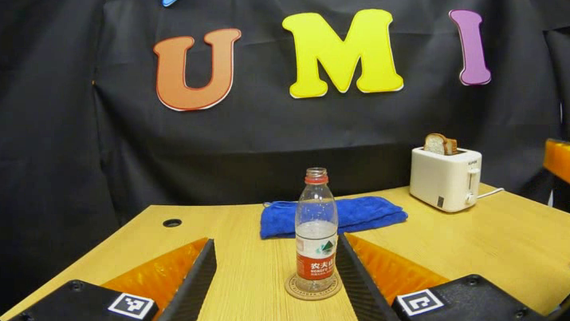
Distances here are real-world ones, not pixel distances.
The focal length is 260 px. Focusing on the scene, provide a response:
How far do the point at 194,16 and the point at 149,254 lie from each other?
70.9 centimetres

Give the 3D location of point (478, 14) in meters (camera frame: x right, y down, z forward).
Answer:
(0.635, -0.502, 0.505)

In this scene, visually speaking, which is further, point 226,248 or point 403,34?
point 403,34

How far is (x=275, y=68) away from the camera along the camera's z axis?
613 millimetres

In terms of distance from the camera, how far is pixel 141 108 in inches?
24.96

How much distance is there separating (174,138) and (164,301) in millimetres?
631

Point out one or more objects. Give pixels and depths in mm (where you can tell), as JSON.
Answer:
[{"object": "clear water bottle", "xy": [317, 231]}, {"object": "white toaster", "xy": [445, 177], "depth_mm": 481}, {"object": "round coaster", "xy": [312, 289], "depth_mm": 289}]

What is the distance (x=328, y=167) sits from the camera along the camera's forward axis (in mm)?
654

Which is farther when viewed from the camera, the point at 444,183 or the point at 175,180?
the point at 175,180

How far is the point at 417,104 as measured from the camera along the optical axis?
23.87 inches

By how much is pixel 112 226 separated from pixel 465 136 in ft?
3.734

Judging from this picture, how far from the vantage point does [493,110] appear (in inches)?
23.92

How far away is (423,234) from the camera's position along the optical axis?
413mm

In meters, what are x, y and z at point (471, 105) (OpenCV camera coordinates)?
(0.565, -0.171, 0.602)

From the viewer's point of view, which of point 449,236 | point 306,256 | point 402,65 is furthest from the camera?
point 402,65

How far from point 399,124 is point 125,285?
67.5cm

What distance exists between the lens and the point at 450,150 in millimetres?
518

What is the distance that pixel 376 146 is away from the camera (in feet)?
2.084
